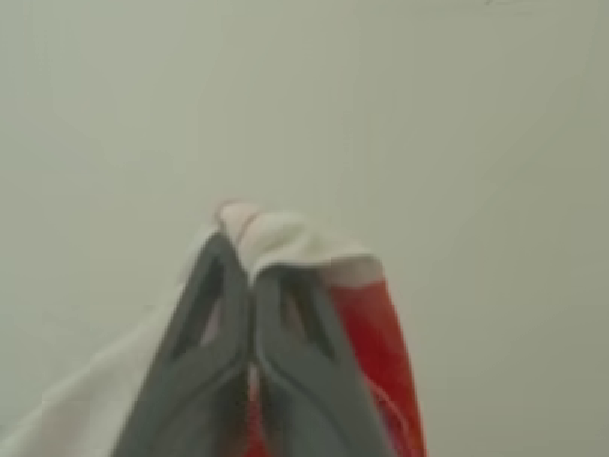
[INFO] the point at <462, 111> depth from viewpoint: 18 inches
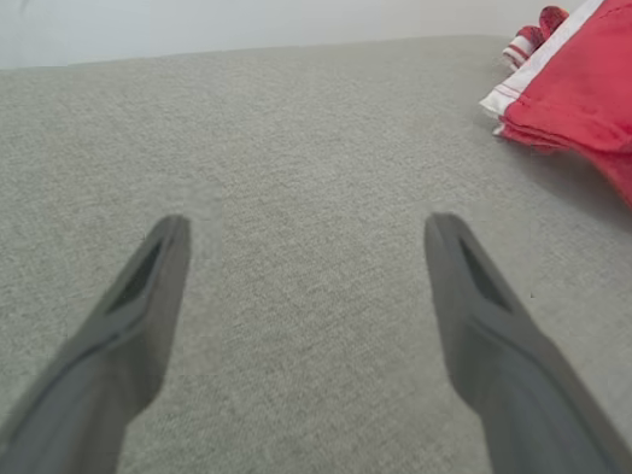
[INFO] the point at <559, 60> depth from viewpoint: 13 inches
